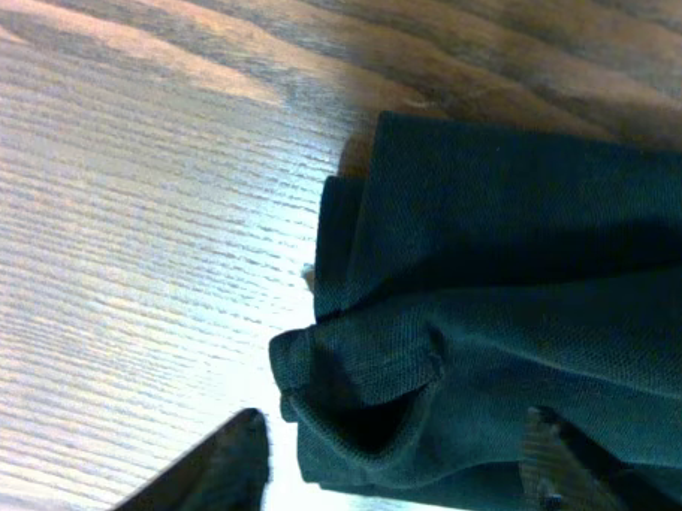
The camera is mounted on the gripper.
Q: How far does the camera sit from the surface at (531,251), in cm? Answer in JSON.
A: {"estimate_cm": 12.1}
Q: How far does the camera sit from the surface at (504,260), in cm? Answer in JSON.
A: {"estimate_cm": 12.2}
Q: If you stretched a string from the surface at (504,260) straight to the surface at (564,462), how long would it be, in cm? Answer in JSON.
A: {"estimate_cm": 6.1}
